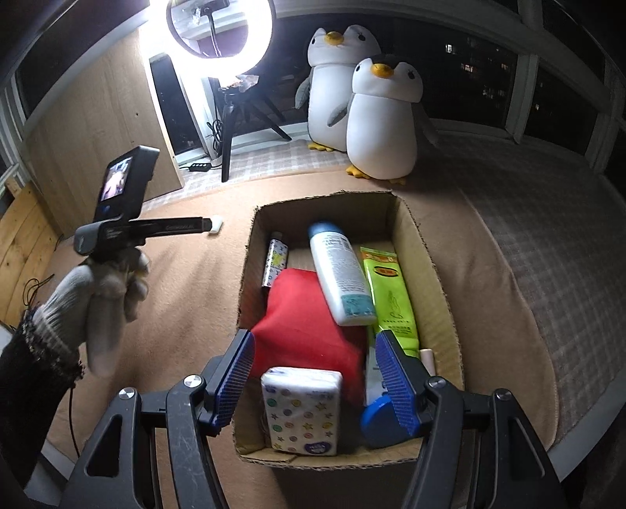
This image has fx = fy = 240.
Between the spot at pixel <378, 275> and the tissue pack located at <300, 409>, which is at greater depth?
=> the spot at pixel <378, 275>
